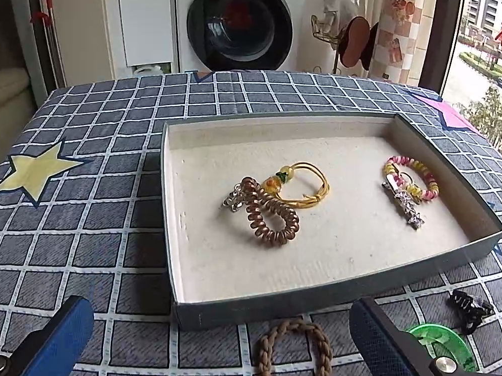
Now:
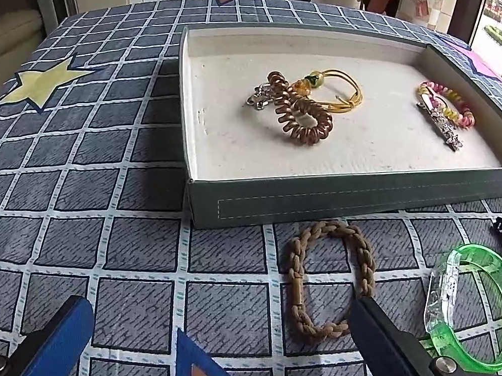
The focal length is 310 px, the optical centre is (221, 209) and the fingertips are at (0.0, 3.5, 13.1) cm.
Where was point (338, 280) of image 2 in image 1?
[300, 368]
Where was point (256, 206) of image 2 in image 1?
[231, 314]
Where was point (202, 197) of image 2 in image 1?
[186, 312]
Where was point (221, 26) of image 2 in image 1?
[200, 121]
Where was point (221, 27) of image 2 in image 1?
[200, 121]
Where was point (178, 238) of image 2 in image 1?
[168, 339]
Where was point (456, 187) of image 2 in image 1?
[412, 271]
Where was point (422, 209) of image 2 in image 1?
[379, 295]
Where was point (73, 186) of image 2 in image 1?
[75, 289]
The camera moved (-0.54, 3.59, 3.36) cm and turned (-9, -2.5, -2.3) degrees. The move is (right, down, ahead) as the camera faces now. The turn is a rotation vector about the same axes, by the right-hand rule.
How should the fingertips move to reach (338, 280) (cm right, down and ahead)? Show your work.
Match in image 1: (300, 368)
Lens distortion: too large to triangulate
Depth by eye ≈ 14.0 cm
Right of the camera ≈ 5.7 cm
Down from the camera ≈ 3.4 cm
From the fingertips = (right, down, depth) - fingertips = (5.7, 3.4, 14.0) - (0.0, 3.5, 13.1) = (5.7, -0.1, 0.9) cm
Between the fingers? no
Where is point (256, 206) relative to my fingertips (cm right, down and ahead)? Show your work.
Match in image 1: (231, 314)
Lens distortion: too large to triangulate
Depth by eye ≈ 14.7 cm
Right of the camera = (x - centre x) * depth / focal length = (256 - 221) * 14.7 / 310 = 1.7 cm
Down from the camera = (y - centre y) * depth / focal length = (206 - 209) * 14.7 / 310 = -0.1 cm
From the fingertips = (right, down, depth) - fingertips = (1.7, -0.1, 14.7) - (0.0, 3.5, 13.1) = (1.7, -3.6, 1.6) cm
Between the fingers? no
